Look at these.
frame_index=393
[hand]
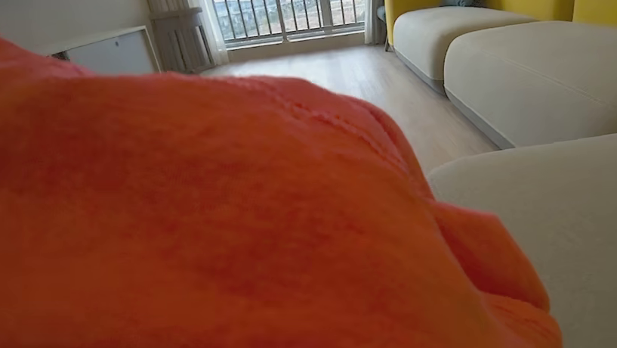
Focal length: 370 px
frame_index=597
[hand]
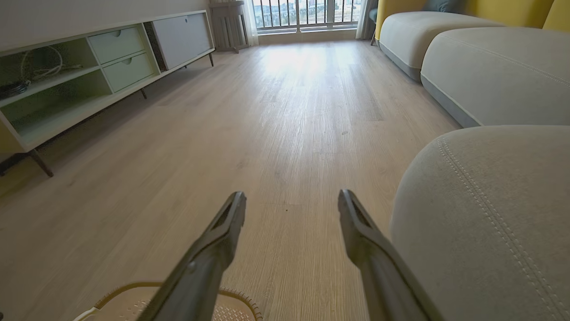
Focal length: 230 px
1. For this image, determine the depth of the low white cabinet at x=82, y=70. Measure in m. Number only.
1.16
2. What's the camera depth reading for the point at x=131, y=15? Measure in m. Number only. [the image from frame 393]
3.16
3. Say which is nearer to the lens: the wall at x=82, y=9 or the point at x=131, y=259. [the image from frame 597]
point at x=131, y=259
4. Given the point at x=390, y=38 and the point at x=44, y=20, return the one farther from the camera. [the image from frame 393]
point at x=390, y=38
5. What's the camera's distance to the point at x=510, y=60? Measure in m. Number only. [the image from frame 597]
0.71
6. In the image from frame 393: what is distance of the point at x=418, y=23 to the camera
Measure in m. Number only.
2.06
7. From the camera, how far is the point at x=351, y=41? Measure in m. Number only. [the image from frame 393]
3.66
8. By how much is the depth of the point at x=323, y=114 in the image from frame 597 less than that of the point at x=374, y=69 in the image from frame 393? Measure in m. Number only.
1.32
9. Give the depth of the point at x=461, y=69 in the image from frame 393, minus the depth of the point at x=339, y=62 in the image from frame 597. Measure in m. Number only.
-0.81
